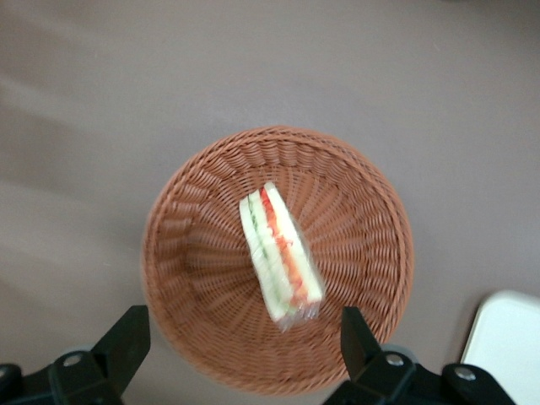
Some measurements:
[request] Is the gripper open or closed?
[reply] The gripper is open.
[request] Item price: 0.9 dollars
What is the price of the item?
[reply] The item costs 0.9 dollars.
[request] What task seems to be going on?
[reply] Moving a sandwich into or out of a basket
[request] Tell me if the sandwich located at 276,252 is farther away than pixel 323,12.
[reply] No.
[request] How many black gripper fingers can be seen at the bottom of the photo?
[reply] There are two black gripper fingers.
